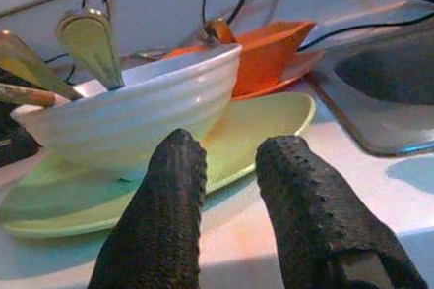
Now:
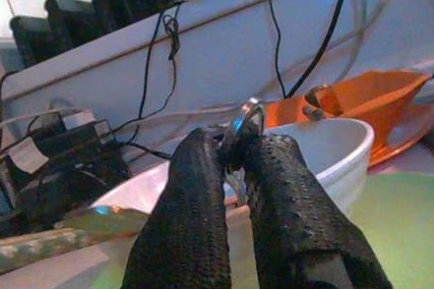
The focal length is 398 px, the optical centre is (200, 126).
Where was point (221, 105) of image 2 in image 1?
[152, 50]
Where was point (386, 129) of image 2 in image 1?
[278, 64]
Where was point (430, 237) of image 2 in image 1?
[279, 128]
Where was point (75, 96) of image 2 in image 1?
hidden
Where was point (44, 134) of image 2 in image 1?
out of view
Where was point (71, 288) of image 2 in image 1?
[5, 188]
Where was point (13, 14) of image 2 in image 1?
out of view
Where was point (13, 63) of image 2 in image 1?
out of view
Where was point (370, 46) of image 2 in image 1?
[286, 2]
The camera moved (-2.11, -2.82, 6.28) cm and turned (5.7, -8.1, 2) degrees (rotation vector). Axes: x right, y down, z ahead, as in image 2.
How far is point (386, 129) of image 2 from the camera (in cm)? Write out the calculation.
In image 1: (278, 64)
Lens distortion: small
With the camera's turn undone = (278, 64) rotated by (-5.7, 8.1, -2) degrees = (336, 99)
Disparity in x = 336 - 386 = -50 px
Pixels from centre = 336 - 200 = 136 px
Depth = (focal length * move right - pixels from centre * move ahead) / disparity = (398 * (-2.11) - 136 * 6.28) / (-50) = (-839.78 - 854.08) / (-50) = -1693.86 / (-50) = 33.9 cm
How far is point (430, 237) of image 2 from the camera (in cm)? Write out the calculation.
In image 1: (279, 128)
Lens distortion: small
With the camera's turn undone = (279, 128) rotated by (-5.7, 8.1, -2) degrees = (341, 165)
Disparity in x = 341 - 430 = -89 px
Pixels from centre = 341 - 200 = 141 px
Depth = (focal length * move right - pixels from centre * move ahead) / disparity = (398 * (-2.11) - 141 * 6.28) / (-89) = (-839.78 - 885.48) / (-89) = -1725.26 / (-89) = 19.4 cm
